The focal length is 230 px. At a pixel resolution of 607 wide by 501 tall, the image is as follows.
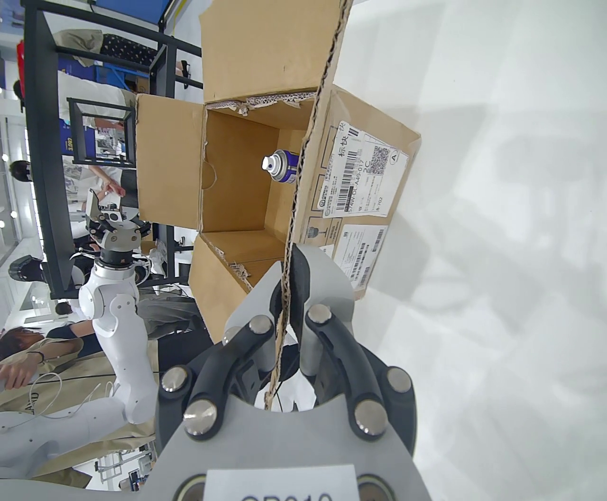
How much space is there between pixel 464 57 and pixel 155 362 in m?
1.02

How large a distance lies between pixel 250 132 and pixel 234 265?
0.851 feet

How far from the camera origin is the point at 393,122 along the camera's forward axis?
0.726 ft

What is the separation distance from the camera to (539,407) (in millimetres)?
201

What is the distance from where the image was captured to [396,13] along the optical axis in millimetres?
270

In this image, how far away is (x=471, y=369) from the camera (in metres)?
0.25

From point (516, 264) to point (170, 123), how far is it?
1.734 feet

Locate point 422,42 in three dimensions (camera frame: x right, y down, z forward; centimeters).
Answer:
(14.7, -24.2, 25.3)

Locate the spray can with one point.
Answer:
(280, 166)

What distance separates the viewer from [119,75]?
96.25 inches

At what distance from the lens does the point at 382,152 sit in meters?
0.23

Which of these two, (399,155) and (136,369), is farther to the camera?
(136,369)

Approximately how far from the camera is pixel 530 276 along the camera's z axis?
204 mm

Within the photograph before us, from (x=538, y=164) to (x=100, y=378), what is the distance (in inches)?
43.29

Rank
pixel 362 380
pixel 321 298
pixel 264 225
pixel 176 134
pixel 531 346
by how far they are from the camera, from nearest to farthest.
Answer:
pixel 362 380 → pixel 321 298 → pixel 531 346 → pixel 176 134 → pixel 264 225

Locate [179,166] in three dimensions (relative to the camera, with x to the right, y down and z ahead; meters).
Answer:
(-0.222, -0.149, 0.423)

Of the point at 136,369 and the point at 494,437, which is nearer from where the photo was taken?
the point at 494,437

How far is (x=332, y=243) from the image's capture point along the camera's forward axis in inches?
9.32
